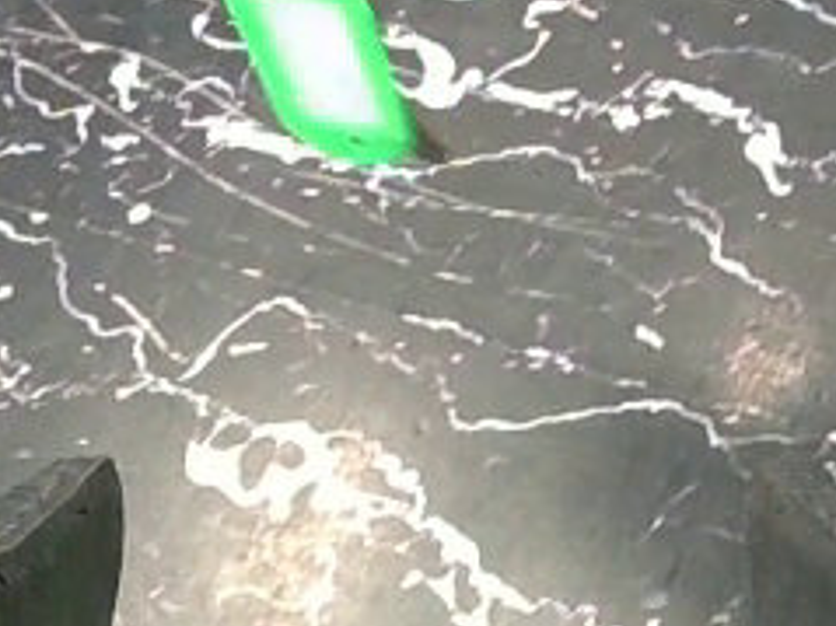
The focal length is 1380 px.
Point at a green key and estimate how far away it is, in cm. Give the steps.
Position in the image: (306, 19)
Opposite edges: (264, 83), (378, 31)
Span in pixels = sqrt((378 - 264)^2 + (83 - 31)^2) = 125 px
Physical span: about 1.8 cm
Depth = focal length * physical span / span in pixels = 1380 * 1.8 / 125 = 19.9 cm
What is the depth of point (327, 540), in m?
0.360
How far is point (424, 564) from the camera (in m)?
0.349
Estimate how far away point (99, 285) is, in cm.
41.7
